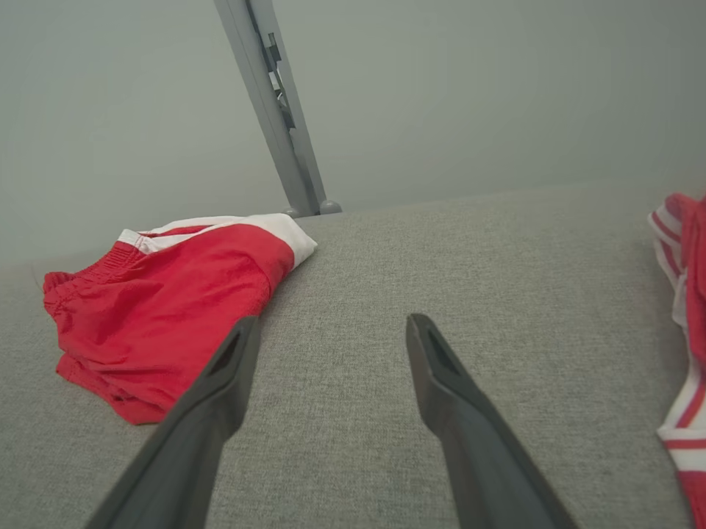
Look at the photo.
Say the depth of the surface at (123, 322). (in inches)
Roughly 9.0 in
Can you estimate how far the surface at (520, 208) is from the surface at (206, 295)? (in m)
Roughly 0.241 m
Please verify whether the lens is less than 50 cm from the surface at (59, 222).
Nope
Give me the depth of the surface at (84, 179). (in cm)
Roughly 68.3 cm
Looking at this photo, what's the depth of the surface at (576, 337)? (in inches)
Roughly 6.9 in
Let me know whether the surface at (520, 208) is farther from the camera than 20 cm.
Yep
